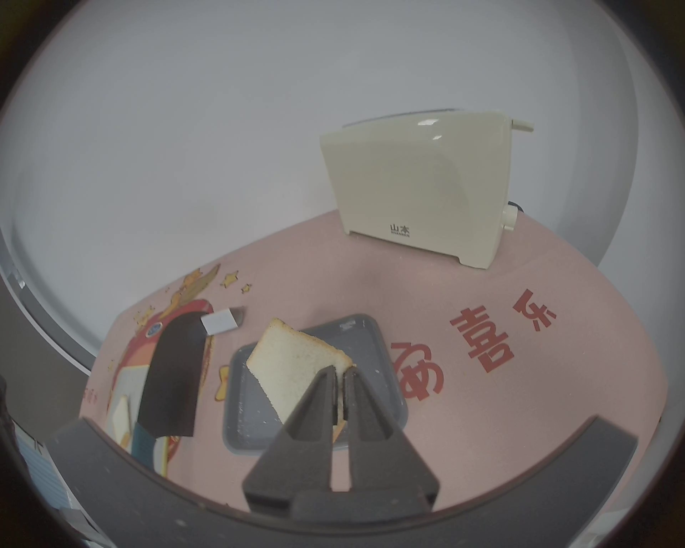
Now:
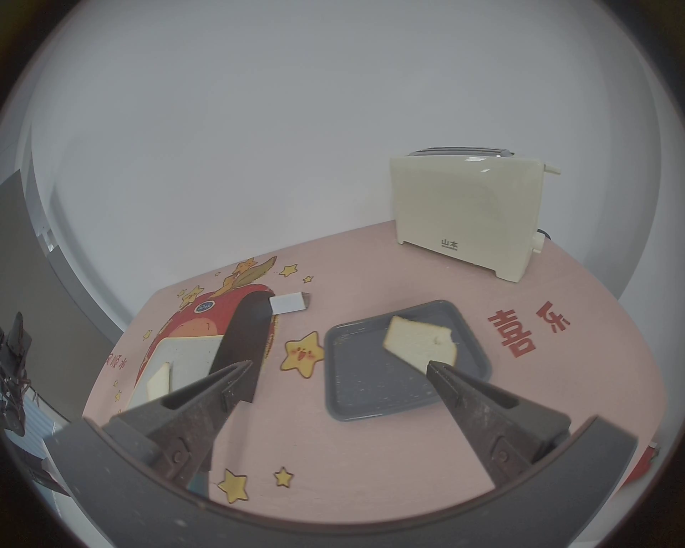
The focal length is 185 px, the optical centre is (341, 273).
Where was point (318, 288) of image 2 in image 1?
[255, 299]
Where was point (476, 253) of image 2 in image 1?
[432, 237]
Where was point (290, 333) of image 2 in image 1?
[225, 356]
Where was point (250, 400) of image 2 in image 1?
[191, 435]
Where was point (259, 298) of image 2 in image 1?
[191, 319]
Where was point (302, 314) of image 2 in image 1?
[236, 332]
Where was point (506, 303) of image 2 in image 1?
[473, 297]
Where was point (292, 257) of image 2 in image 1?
[234, 262]
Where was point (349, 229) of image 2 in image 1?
[294, 223]
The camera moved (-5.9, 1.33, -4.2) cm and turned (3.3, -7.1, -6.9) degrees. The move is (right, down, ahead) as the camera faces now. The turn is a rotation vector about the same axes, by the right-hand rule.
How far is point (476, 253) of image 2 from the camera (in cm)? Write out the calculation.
Match in image 1: (432, 237)
Lens distortion: too large to triangulate
Estimated depth ≈ 22.7 cm
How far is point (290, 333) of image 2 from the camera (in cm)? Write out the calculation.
Match in image 1: (225, 356)
Lens distortion: too large to triangulate
Estimated depth ≈ 24.5 cm
